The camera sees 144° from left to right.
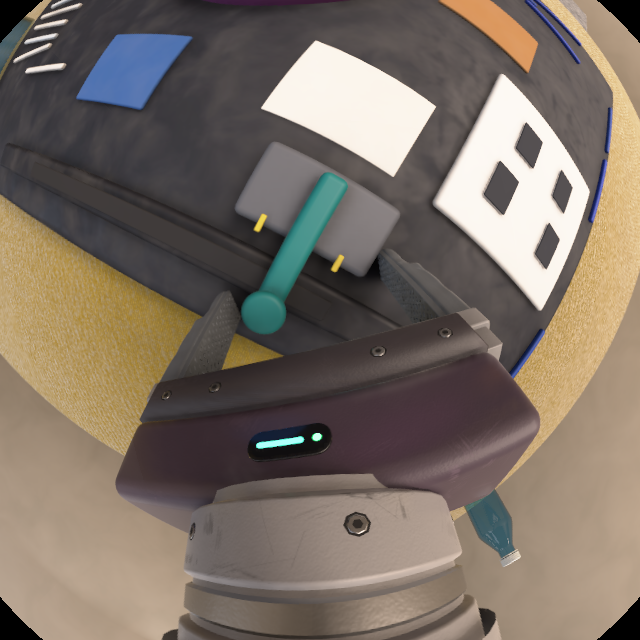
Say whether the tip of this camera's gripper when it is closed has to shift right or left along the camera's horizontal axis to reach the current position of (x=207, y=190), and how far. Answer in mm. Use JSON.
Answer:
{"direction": "left", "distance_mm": 71}

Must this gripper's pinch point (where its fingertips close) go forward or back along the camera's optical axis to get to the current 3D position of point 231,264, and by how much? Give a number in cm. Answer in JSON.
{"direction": "back", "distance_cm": 2.2}

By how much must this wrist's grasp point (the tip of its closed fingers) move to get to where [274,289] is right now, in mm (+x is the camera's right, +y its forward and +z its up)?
(-17, -30, -7)

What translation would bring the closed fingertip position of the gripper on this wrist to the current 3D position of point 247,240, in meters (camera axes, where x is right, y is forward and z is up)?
(-0.042, -0.011, 0.031)

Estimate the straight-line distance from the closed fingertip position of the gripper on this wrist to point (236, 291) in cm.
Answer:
5.3

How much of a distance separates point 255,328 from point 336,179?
10.2 centimetres

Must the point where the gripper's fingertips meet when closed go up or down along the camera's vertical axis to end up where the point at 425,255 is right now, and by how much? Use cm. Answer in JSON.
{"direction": "up", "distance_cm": 2.5}

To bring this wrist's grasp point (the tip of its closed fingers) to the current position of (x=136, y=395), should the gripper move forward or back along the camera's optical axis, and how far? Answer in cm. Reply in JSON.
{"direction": "forward", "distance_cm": 8.8}

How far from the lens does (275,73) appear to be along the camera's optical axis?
0.124 metres

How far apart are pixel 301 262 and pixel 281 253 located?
1.3cm

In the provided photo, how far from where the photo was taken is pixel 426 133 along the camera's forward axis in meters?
0.148

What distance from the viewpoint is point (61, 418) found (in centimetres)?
103.5

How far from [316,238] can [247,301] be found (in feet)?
0.182

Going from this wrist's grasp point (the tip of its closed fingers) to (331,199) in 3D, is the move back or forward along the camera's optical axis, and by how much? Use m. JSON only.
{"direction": "back", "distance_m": 0.047}

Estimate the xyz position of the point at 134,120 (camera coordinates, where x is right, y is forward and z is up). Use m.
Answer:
(-0.153, 0.124, 0.164)

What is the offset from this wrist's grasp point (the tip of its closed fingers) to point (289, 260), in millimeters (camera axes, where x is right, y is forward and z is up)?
(-8, -35, 9)

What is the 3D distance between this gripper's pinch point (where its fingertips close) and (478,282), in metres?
0.152

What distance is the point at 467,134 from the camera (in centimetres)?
14.7

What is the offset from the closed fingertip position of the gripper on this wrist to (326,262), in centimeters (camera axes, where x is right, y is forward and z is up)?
(1.5, -0.1, 1.6)

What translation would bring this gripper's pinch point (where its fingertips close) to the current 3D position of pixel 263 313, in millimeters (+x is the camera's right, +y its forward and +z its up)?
(-23, -33, -22)
